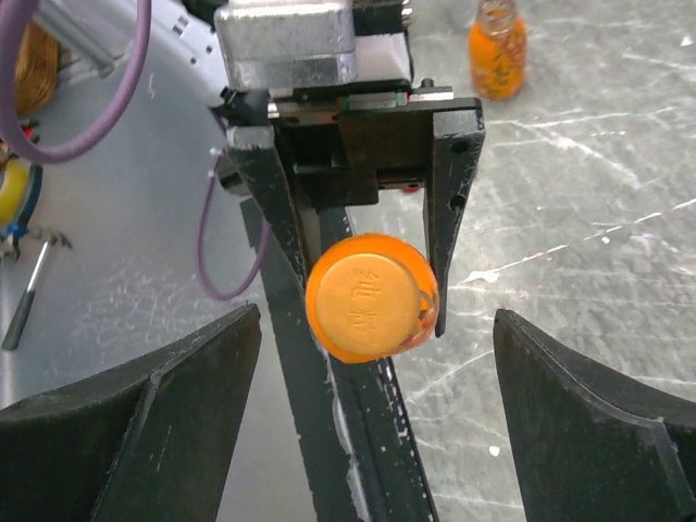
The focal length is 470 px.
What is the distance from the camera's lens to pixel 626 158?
488 mm

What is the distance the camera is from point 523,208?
50.7cm

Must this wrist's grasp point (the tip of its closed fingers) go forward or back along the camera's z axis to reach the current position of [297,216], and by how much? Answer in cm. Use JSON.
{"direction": "forward", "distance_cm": 8.3}

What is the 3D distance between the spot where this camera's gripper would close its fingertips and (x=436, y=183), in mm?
87

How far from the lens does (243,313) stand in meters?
0.141

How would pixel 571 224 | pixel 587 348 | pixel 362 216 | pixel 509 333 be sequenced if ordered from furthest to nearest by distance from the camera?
pixel 362 216
pixel 571 224
pixel 587 348
pixel 509 333

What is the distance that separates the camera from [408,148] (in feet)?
0.722

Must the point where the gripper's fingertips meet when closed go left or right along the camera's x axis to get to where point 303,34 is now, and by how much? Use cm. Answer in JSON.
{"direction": "left", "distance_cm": 2.1}

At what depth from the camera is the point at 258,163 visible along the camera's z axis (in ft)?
0.674

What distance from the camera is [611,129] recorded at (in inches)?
19.72

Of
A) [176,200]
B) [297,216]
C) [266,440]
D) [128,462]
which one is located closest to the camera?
[128,462]

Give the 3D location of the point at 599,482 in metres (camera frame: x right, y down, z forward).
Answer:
(0.038, 0.034, 0.068)

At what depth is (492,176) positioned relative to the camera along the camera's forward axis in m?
0.529

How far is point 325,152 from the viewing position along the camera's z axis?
240mm

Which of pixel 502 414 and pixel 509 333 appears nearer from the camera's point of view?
pixel 509 333

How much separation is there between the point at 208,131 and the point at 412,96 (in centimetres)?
52.1

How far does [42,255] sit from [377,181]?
23.83 inches

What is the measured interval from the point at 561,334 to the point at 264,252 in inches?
12.89

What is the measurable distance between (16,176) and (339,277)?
72.1cm

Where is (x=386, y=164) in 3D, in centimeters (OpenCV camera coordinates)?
(2.0, -4.8, 23.6)

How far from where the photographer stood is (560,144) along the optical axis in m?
0.514

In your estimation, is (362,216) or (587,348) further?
(362,216)

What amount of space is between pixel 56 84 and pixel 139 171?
0.842 feet

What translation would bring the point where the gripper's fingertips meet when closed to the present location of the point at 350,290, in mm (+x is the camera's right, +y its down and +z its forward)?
(-7, -7, 26)

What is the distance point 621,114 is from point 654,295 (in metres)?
0.208

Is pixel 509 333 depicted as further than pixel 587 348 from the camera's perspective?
No

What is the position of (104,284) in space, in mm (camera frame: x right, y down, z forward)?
(-316, 30, 646)
